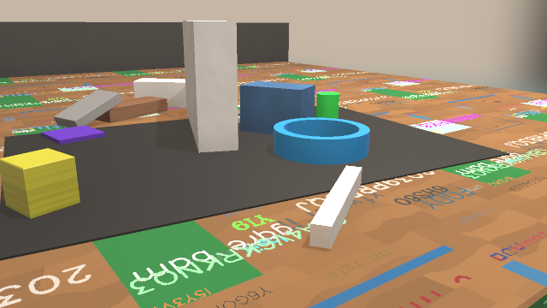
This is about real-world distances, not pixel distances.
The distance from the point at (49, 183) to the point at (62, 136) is 20.6 cm.
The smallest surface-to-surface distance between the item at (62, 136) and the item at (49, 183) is 14.7 cm.
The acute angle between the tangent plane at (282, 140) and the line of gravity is 0 deg.
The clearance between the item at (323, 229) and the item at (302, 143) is 4.7 cm.
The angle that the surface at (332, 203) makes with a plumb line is 90 deg.
